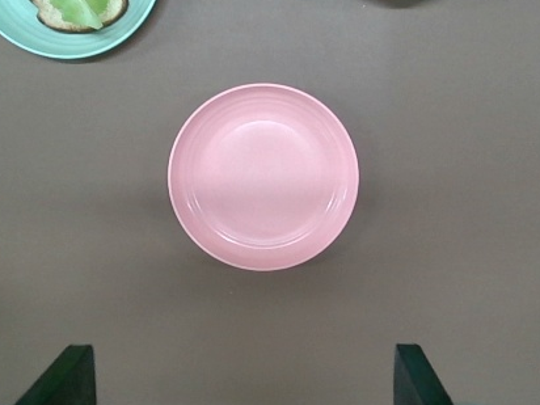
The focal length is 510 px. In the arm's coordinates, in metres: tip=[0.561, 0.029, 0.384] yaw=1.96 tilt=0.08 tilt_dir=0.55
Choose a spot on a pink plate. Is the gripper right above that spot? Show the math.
Pink plate: pixel (264, 164)
Spot straight below the gripper: (263, 160)
Offset right in the image ≈ 0.000 m
Offset up in the image ≈ -0.004 m
Image right, in the arm's axes = (cos(yaw), sin(yaw)) = (cos(1.96), sin(1.96)) = (-0.379, 0.925)
Image up, in the arm's axes = (-sin(yaw), cos(yaw)) = (-0.925, -0.379)
Move = offset right × image right + offset up × image up = 0.000 × (-0.379, 0.925) + (-0.004) × (-0.925, -0.379) = (0.004, 0.002) m
New position = tip + move = (0.561, 0.029) + (0.004, 0.002) = (0.565, 0.031) m
Distance to move = √(0.004² + 0.002²) = 0.004 m
Lined up (within 0.02 m)? 0.004 < 0.02, so yes
